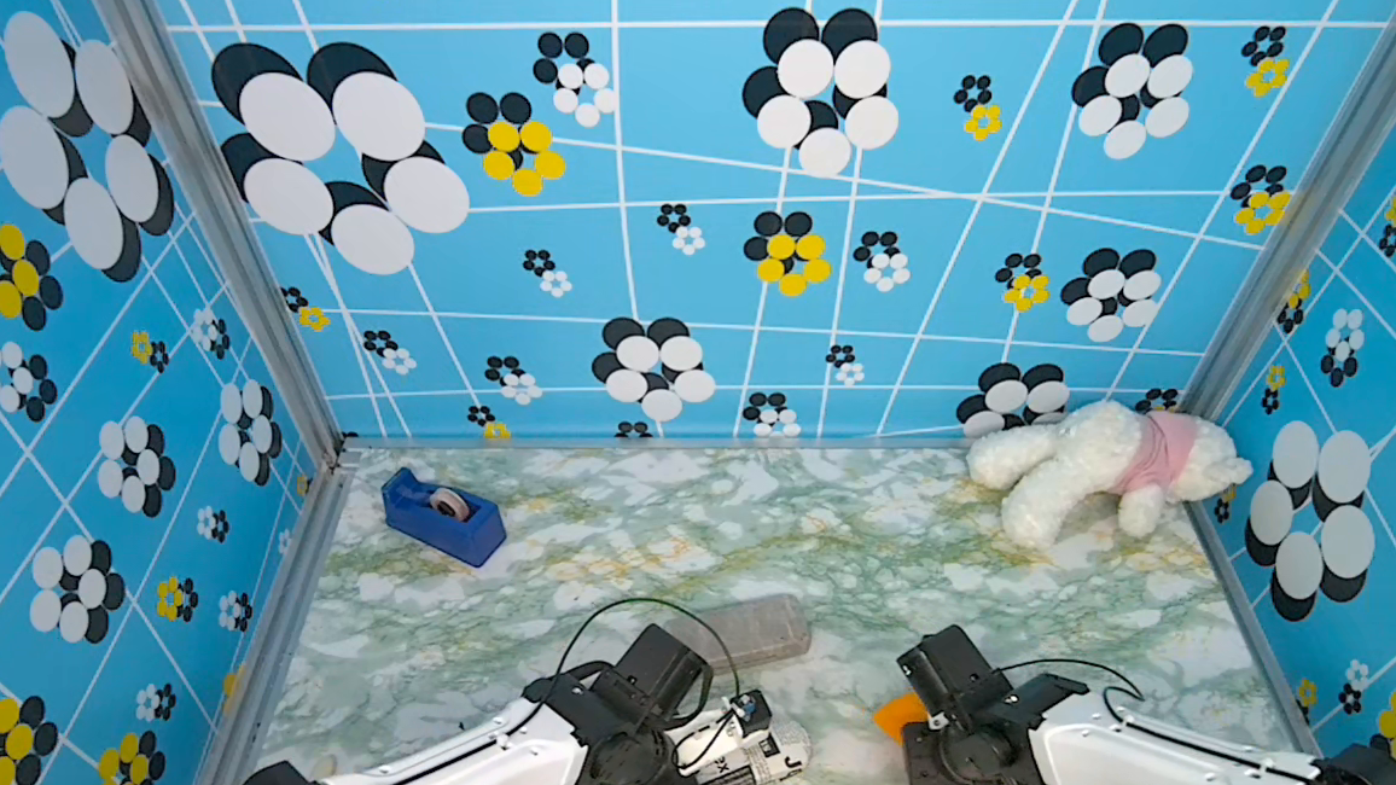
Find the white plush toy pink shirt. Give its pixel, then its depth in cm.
(1145, 458), 107.8 cm
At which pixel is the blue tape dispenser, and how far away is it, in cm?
(465, 528), 106.4 cm
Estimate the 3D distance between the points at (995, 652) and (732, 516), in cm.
36.1
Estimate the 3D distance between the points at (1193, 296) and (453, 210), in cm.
88.9
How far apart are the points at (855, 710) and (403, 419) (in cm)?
73.5
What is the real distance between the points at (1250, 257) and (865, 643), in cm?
63.8
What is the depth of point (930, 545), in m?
1.12
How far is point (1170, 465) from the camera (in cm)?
107.6
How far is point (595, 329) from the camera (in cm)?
113.8
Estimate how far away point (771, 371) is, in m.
1.19
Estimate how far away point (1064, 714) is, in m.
0.63
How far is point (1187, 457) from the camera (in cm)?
108.2
